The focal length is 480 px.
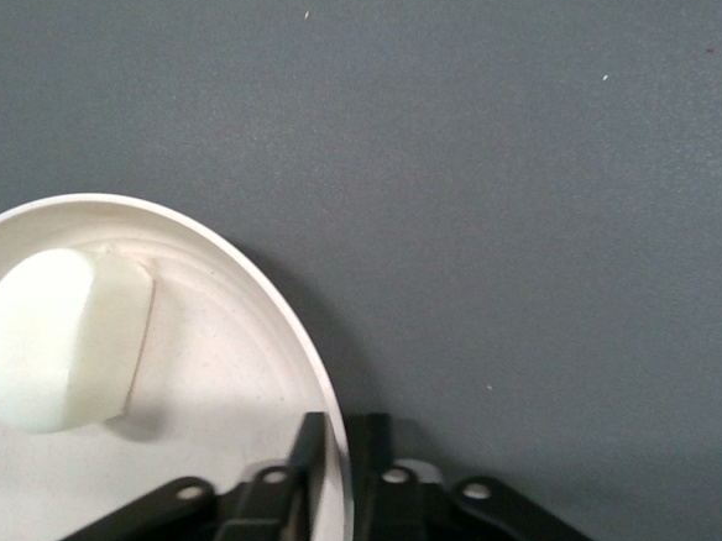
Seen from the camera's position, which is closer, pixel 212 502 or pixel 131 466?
pixel 212 502

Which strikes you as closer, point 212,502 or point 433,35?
point 212,502

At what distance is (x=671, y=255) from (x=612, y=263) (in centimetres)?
1.8

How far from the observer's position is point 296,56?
0.18 metres

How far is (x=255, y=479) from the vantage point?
0.385ft

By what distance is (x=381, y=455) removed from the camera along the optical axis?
13.2 centimetres

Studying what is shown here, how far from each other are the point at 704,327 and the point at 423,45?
0.440 ft

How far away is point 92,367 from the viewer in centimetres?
15.3

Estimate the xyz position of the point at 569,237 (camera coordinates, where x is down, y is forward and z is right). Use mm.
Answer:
(-11, 159, 70)

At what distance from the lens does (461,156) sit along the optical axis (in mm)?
168

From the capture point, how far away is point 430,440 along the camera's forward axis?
0.17m

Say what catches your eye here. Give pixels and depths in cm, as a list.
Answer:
- bun (57, 340): 14.6 cm

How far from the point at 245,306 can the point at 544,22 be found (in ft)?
0.47

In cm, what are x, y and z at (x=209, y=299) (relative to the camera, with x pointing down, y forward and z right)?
(1.1, 17.5, -5.5)

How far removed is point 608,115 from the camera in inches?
6.23

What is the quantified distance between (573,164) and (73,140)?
19.8 centimetres

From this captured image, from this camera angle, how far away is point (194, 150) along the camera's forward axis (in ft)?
0.62

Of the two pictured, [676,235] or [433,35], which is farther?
[433,35]
